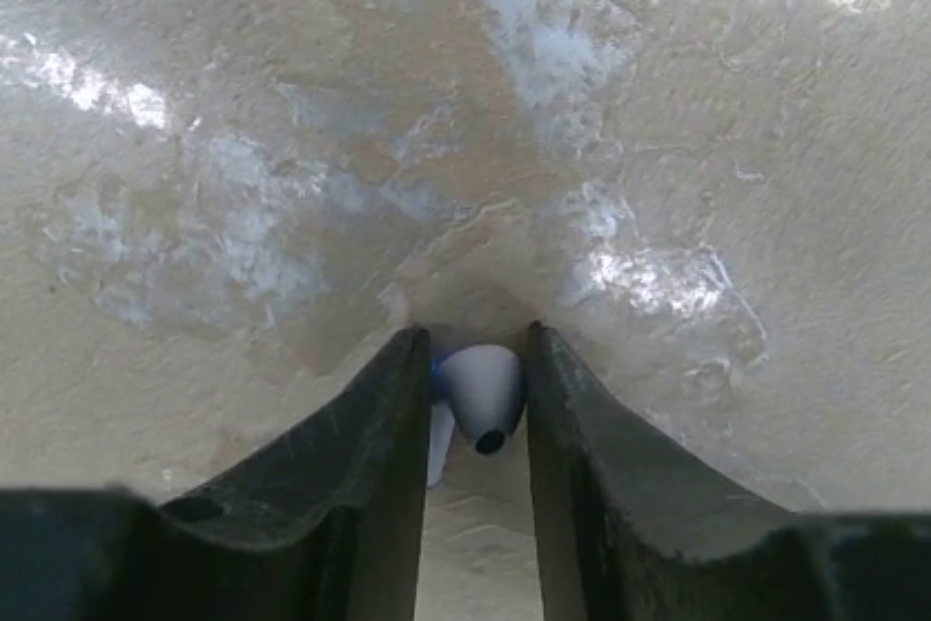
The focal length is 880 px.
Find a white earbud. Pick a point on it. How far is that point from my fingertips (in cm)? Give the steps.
Where the fingertips would meet: at (472, 346), depth ≈ 14.9 cm
White earbud: at (479, 377), depth ≈ 14.8 cm
Forward = object depth - fingertip depth = 14.8 - 14.9 = -0.1 cm
Right of the fingertips ≈ 0.1 cm
Down from the fingertips ≈ 0.5 cm
Distance = √(forward² + right² + down²) = √((-0.1)² + 0.1² + 0.5²) = 0.5 cm
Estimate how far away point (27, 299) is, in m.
0.146
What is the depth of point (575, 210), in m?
0.144
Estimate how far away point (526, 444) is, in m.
0.159
